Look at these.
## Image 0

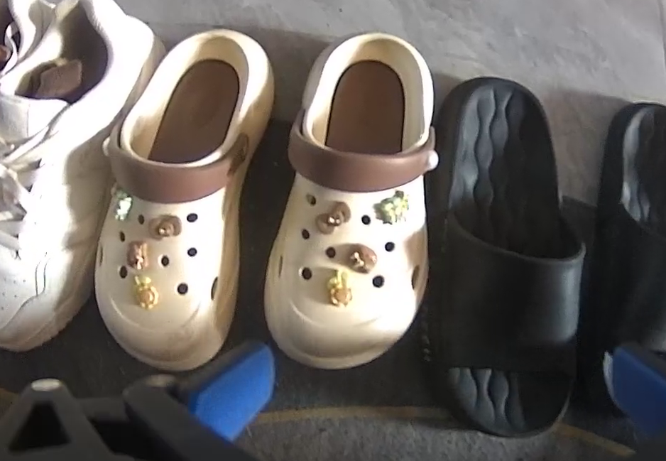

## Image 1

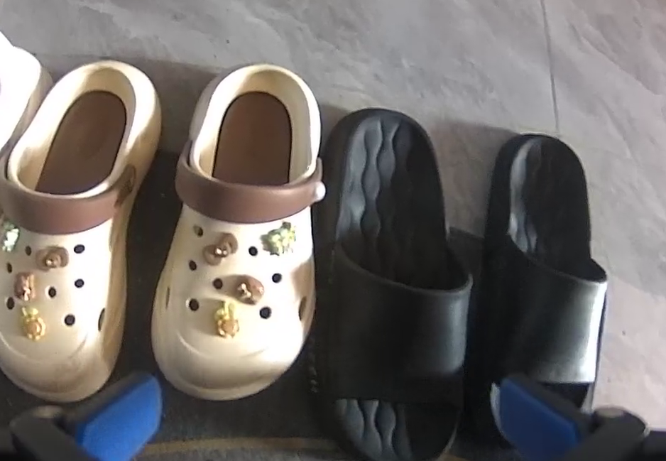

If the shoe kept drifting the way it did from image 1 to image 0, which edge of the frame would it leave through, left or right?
right
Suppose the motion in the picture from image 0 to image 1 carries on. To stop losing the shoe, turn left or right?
left
